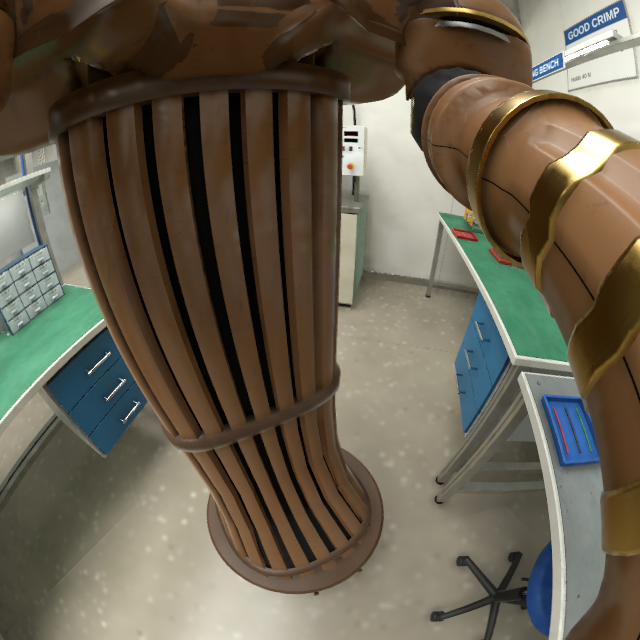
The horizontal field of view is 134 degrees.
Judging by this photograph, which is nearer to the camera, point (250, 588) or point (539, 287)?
point (539, 287)

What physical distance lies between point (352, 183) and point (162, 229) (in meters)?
2.249

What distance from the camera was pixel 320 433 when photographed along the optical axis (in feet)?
1.907

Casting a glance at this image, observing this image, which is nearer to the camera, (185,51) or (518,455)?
(185,51)

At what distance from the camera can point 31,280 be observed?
0.686 metres

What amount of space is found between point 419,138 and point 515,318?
723mm

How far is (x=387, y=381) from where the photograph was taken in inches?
61.98

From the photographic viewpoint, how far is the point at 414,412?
137.5 centimetres

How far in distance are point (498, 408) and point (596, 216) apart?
0.853 m

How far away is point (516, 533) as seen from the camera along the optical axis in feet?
2.369

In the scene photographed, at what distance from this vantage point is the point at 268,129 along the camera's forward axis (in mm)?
227

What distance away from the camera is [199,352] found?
345 mm

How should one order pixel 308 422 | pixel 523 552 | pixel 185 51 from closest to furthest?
pixel 185 51 → pixel 308 422 → pixel 523 552

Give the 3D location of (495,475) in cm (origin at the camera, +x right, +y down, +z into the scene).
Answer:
(86.5, 76.6, 99.6)

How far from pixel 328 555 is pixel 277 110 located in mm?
979

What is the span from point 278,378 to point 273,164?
30.3 cm

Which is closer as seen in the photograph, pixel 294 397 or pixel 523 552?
pixel 294 397

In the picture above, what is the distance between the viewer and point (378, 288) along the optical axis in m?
2.537

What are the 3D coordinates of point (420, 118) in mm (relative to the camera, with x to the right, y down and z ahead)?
(100, -200, 206)

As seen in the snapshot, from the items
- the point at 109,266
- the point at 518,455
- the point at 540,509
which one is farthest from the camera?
the point at 518,455

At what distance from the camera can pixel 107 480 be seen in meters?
0.927

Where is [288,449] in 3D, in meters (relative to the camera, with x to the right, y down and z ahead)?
(-0.067, 0.274, 0.531)

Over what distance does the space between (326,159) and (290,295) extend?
179 mm
